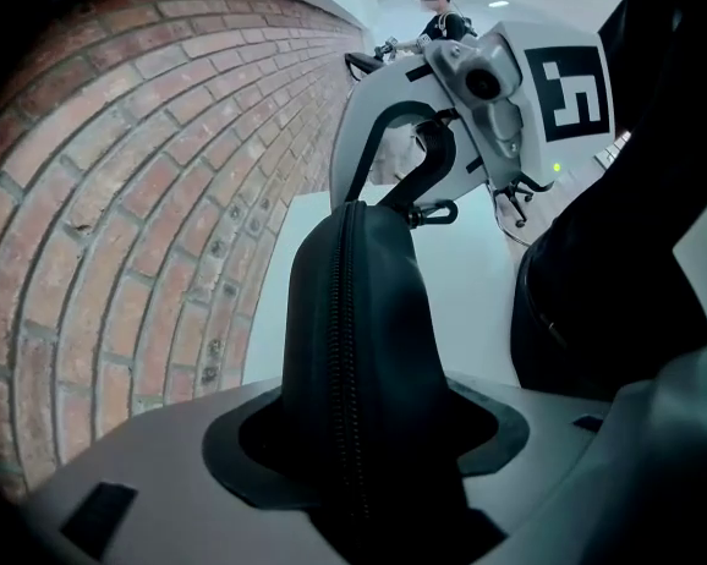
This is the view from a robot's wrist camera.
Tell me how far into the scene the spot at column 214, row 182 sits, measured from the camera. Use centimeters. 30.5 centimeters
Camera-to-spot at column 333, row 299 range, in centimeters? 7.9 centimeters
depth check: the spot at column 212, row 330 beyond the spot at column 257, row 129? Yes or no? no
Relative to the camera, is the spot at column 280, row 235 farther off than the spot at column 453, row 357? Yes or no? yes
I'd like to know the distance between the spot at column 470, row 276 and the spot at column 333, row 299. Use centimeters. 37.4 centimeters
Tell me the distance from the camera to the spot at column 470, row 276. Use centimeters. 35.0 centimeters
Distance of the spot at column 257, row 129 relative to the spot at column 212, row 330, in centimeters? 51.1 centimeters
